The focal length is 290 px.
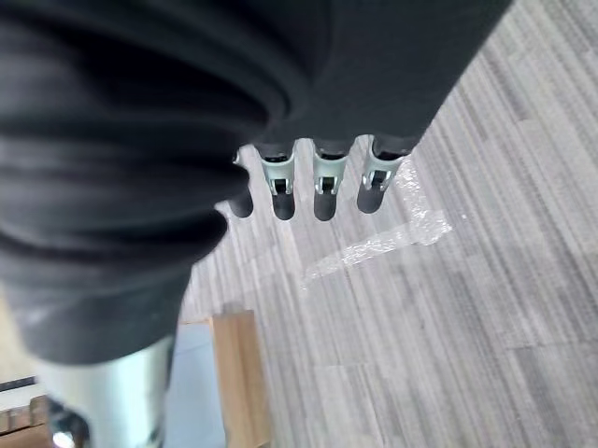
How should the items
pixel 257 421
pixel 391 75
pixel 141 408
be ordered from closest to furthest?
1. pixel 391 75
2. pixel 141 408
3. pixel 257 421

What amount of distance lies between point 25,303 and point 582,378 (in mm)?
782

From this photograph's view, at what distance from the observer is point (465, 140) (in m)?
0.633

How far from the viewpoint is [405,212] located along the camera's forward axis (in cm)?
75.7

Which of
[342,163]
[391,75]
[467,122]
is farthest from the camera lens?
[467,122]

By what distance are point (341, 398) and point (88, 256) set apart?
1.108 metres

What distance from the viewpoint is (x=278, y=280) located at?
1224mm

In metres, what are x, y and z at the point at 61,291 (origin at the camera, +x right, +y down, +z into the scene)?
(-0.045, 0.011, 0.060)

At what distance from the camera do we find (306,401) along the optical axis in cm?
113.9

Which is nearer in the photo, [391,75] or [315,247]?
[391,75]

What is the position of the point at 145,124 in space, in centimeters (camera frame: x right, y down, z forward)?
(-2.4, -2.0, 5.2)

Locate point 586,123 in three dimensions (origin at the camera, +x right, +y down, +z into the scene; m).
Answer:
(0.506, -0.192, 0.481)

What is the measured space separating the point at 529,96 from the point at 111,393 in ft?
2.439

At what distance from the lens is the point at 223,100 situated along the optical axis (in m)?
0.061

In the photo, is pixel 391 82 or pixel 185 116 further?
pixel 391 82

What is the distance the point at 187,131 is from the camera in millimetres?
58

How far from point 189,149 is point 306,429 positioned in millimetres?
1341

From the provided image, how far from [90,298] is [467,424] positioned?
34.75 inches

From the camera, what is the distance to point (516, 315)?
59.1 centimetres

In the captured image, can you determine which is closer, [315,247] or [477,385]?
[477,385]

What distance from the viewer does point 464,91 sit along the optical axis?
2.044 ft

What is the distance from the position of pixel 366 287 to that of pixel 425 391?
0.298 meters

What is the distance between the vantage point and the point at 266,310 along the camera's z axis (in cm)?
131.0
